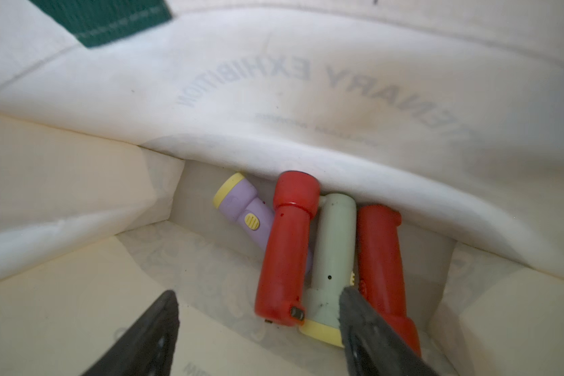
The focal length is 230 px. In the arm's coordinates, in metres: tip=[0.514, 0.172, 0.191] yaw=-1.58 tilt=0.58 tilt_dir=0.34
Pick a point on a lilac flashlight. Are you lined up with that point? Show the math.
Lilac flashlight: at (244, 210)
Where the gripper would land: (286, 244)
Gap right in the image ~ -0.046 m
Gap up in the image ~ 0.025 m
Image right, in the arm's axes = (cos(yaw), sin(yaw)) = (cos(-1.58), sin(-1.58)) = (-0.009, -1.000)
Image up, in the arm's axes = (-sin(yaw), cos(yaw)) = (1.000, -0.009)
Move = gap right * image right + gap up * image up = -0.046 * (-0.009, -1.000) + 0.025 * (1.000, -0.009) = (0.025, 0.046) m
New position = tip + move = (0.514, 0.172) + (0.025, 0.046) = (0.539, 0.218) m
Length of the move = sqrt(0.025**2 + 0.046**2) = 0.052 m
Lined up (within 0.02 m)? 0.052 >= 0.02, so no
